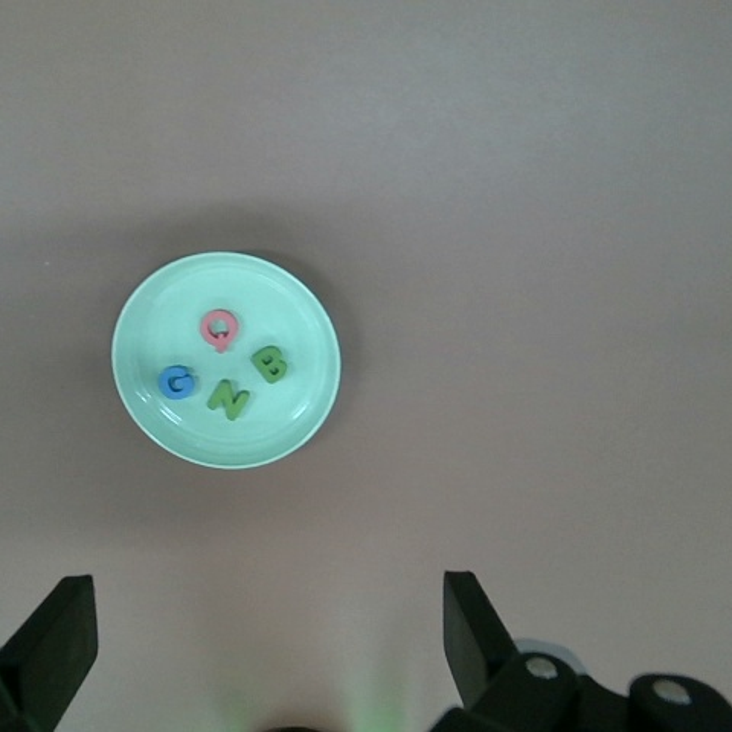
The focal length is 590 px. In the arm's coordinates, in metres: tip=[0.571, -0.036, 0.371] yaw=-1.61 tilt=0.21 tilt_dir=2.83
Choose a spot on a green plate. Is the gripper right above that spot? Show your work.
Green plate: pixel (293, 313)
Going straight down, the gripper lands at: (314, 308)
Error right in the image ≈ -0.018 m
Error up in the image ≈ -0.007 m
Image right, in the arm's axes = (cos(yaw), sin(yaw)) = (cos(-1.61), sin(-1.61)) = (-0.039, -0.999)
Image up, in the arm's axes = (-sin(yaw), cos(yaw)) = (0.999, -0.039)
Move = error right * image right + error up * image up = -0.018 * (-0.039, -0.999) + (-0.007) * (0.999, -0.039) = (-0.006, 0.018) m
New position = tip + move = (0.571, -0.036) + (-0.006, 0.018) = (0.565, -0.018) m
Length of the move = sqrt((-0.006)^2 + 0.018^2) = 0.019 m
Lined up (within 0.02 m)? 0.019 < 0.02, so yes
